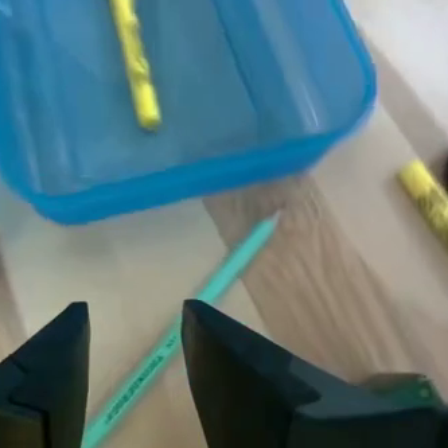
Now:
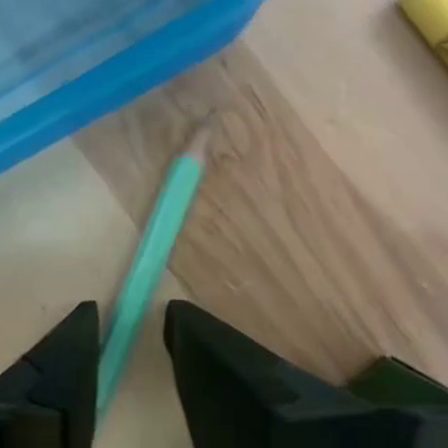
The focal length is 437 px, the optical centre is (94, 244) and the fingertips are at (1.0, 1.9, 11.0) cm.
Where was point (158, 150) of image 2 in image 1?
[251, 217]
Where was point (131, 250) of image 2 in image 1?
[217, 266]
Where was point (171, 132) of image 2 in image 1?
[261, 210]
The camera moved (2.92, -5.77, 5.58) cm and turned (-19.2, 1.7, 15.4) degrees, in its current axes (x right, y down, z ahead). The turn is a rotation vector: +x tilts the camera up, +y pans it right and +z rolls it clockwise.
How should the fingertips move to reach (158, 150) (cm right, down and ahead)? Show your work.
Same point in image 1: (251, 217)
Lens distortion: small
With the camera's turn undone = (251, 217) rotated by (19.2, -1.7, -15.4) degrees = (216, 19)
Parallax in y = 19 - 150 = -131 px
Pixels from centre = 19 - 244 = -225 px
Depth = (focal length * move down - pixels from centre * move ahead) / parallax = (437 * (-5.77) - (-225) * 5.58) / (-131) = (-2521.49 - (-1255.5)) / (-131) = -1265.99 / (-131) = 9.7 cm
Right of the camera = (x - centre x) * depth / focal length = (158 - 94) * 9.7 / 437 = 1.4 cm
Down from the camera = (y - centre y) * depth / focal length = (150 - 244) * 9.7 / 437 = -2.1 cm
Offset = (right, down, depth) - fingertips = (1.4, -2.1, 9.7) - (1.0, 1.9, 11.0) = (0.4, -4.0, -1.3) cm
Would closing now pinch that exact spot? no
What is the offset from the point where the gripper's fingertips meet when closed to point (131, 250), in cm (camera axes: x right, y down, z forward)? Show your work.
Same point in image 1: (217, 266)
Lens distortion: small
With the camera's turn undone = (217, 266) rotated by (19.2, -1.7, -15.4) degrees = (190, 84)
Parallax in y = 84 - 250 = -166 px
Pixels from centre = 84 - 244 = -160 px
Depth = (focal length * move down - pixels from centre * move ahead) / parallax = (437 * (-5.77) - (-160) * 5.58) / (-166) = (-2521.49 - (-892.8)) / (-166) = -1628.69 / (-166) = 9.8 cm
Right of the camera = (x - centre x) * depth / focal length = (131 - 94) * 9.8 / 437 = 0.8 cm
Down from the camera = (y - centre y) * depth / focal length = (250 - 244) * 9.8 / 437 = 0.1 cm
Offset = (right, down, depth) - fingertips = (0.8, 0.1, 9.8) - (1.0, 1.9, 11.0) = (-0.2, -1.8, -1.2) cm
Would closing now pinch that exact spot? no
